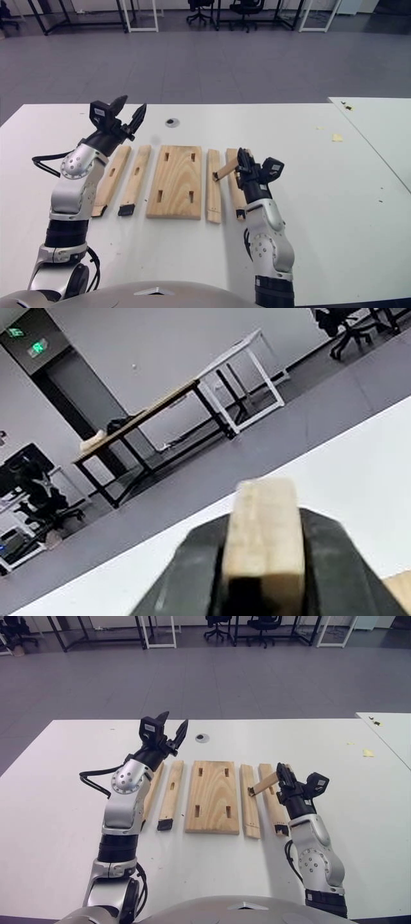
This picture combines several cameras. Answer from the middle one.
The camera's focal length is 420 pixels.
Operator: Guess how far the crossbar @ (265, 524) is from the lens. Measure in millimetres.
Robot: 77
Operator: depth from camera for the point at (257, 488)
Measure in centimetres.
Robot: 9.0
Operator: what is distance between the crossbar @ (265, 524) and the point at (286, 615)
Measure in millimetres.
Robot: 18
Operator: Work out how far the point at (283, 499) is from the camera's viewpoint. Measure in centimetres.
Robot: 8.5
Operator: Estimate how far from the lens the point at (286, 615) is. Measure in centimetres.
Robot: 6.6
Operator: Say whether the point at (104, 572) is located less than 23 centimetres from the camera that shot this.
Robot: no
